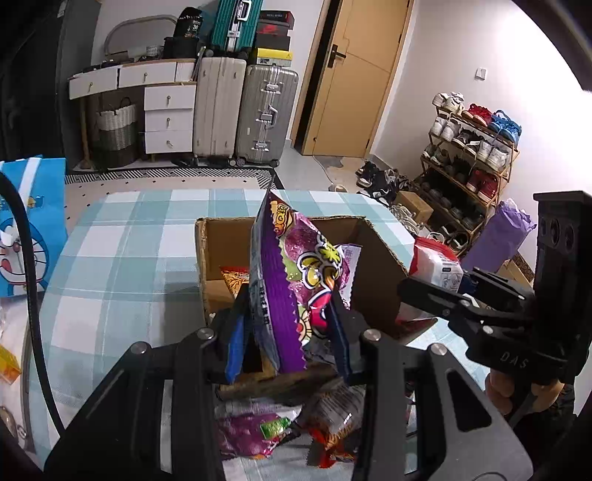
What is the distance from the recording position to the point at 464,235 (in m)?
1.536

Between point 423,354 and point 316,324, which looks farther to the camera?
point 316,324

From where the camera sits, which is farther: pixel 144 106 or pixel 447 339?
pixel 144 106

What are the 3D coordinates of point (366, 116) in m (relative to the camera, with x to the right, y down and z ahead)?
(0.954, -1.413, 2.433)

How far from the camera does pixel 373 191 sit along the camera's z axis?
2059 mm

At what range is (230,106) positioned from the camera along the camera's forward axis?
158.8 centimetres

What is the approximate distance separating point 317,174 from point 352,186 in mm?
356

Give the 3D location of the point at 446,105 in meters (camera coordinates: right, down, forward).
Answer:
(1.369, -1.094, 1.400)

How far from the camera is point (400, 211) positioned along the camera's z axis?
1.759 meters

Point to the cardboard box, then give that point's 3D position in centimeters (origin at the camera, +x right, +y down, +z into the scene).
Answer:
(377, 252), at (12.1, 2.9, 29.3)

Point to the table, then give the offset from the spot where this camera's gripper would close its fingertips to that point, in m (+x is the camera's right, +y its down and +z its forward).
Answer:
[111, 259], offset (-0.309, 0.015, 0.173)

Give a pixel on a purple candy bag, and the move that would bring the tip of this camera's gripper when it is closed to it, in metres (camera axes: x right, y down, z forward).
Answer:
(296, 274), offset (0.003, -0.015, -0.030)

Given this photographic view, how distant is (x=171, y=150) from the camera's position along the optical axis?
1.685m

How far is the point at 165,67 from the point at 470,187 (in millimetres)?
2576

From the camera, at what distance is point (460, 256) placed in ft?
5.064

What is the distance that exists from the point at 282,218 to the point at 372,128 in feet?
9.849

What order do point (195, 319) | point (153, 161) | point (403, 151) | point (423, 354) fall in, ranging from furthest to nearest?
1. point (403, 151)
2. point (153, 161)
3. point (195, 319)
4. point (423, 354)

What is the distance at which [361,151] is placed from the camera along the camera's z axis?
2772mm

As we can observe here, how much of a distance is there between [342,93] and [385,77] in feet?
2.217

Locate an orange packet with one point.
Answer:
[233, 278]

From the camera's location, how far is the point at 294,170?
2.109m
